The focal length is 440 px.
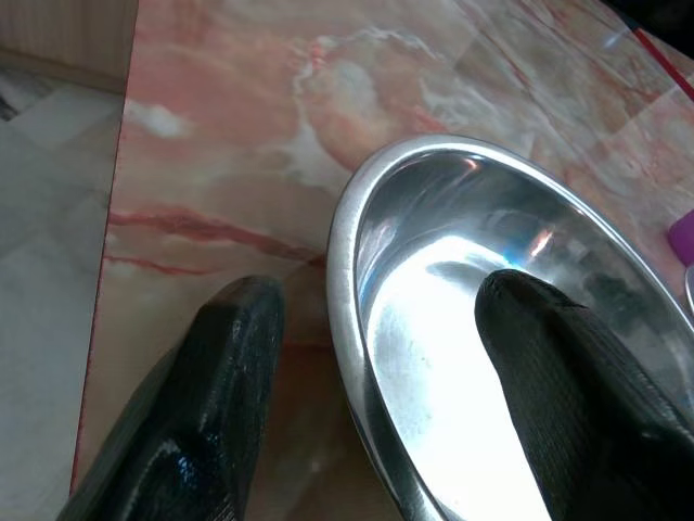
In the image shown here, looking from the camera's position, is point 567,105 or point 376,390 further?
point 567,105

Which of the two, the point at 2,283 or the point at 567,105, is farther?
the point at 2,283

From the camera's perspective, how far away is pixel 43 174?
957 mm

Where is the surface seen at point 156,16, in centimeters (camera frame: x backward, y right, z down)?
(-20.8, -9.2, -11.6)

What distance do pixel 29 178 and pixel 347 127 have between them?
39.20 inches

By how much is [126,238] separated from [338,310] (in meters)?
0.08

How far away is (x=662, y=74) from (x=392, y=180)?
88.4cm

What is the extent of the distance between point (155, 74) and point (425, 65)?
19.4 cm

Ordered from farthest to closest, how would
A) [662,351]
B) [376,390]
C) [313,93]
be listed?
[313,93] > [662,351] > [376,390]

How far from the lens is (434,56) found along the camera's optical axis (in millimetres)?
327

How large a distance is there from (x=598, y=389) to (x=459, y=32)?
0.40 meters

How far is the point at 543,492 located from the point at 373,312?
90mm

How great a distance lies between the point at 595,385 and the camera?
6.3 cm

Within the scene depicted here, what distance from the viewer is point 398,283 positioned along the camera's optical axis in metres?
0.17

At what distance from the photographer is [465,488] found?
139 mm

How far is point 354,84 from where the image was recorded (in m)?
0.25

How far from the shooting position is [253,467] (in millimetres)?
75

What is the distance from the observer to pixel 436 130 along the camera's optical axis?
0.27 metres

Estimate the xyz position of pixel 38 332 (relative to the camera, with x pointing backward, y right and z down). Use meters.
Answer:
(-0.811, -0.578, 0.132)

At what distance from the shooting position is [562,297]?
0.273 ft

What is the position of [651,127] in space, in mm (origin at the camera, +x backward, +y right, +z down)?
(-512, 352, -157)

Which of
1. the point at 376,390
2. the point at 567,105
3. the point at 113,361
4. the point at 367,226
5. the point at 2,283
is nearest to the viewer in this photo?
the point at 376,390

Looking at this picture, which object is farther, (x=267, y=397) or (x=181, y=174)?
(x=181, y=174)
